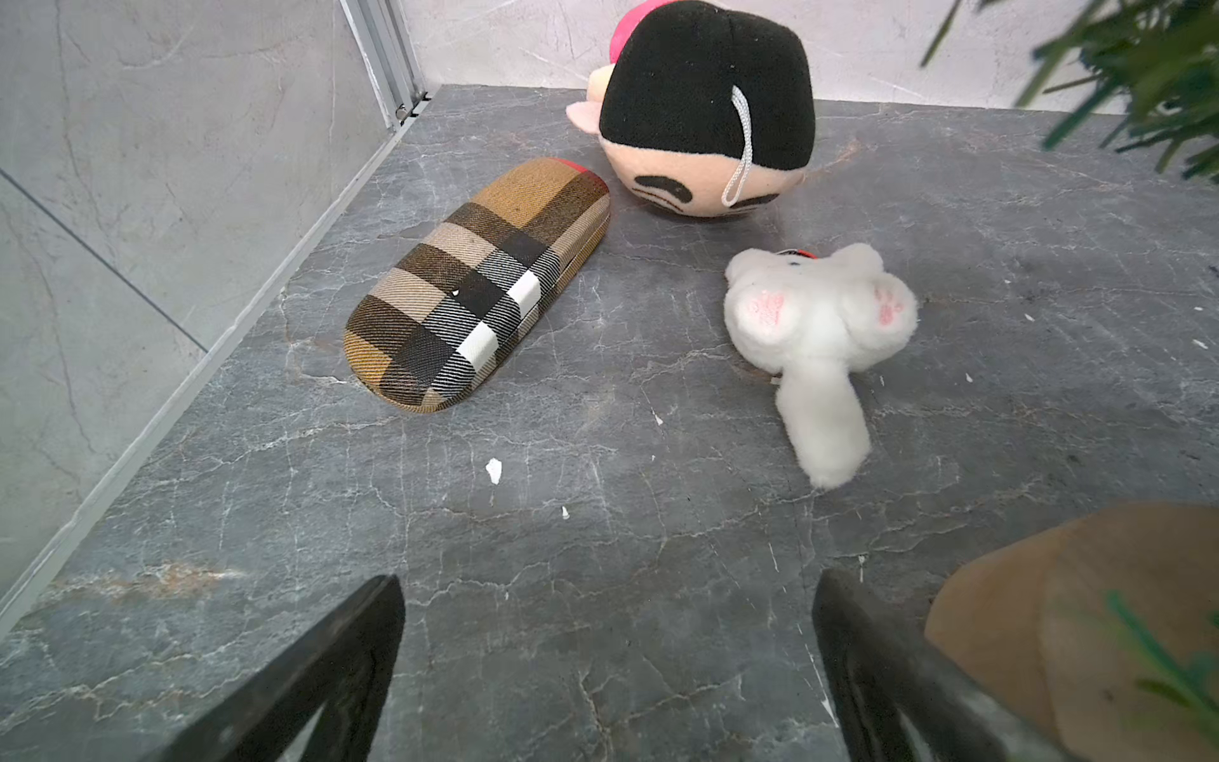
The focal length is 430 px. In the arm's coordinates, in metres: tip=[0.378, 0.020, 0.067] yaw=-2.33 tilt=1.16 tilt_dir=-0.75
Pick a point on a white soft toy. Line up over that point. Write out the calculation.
White soft toy: pixel (819, 319)
Going straight down, the gripper lands at: (613, 647)
Error right in the picture ≈ 0.082 m
Error up in the picture ≈ 0.097 m
Picture right, in the arm's axes = (cos(yaw), sin(yaw)) = (cos(-2.33), sin(-2.33)) = (-0.688, -0.725)
Picture up, in the arm's axes = (-sin(yaw), cos(yaw)) = (0.725, -0.688)
Move = error right × picture right + error up × picture up = 0.082 × (-0.688, -0.725) + 0.097 × (0.725, -0.688) = (0.014, -0.126) m
Goal = tip + move = (0.378, 0.020) + (0.014, -0.126) = (0.392, -0.106) m
Length of the move = √(0.014² + (-0.126)²) = 0.127 m
Lined up before the move (within 0.02 m)? 0.127 ≥ 0.02, so no
